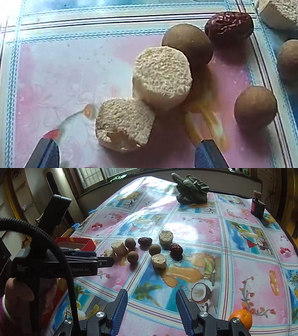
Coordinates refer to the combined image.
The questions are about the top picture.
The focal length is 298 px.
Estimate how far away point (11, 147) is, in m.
0.13
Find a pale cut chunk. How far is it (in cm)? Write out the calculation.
Location: (125, 123)
Edges: (96, 117), (150, 132)
Size in pixels = √((150 − 96)² + (132 − 117)²) = 56 px
Real size ≈ 2.4 cm
Depth = focal length × real size ÷ size in pixels = 298 × 2.4 ÷ 56 = 12.8 cm
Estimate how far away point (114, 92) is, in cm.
15.0
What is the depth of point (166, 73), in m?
0.13
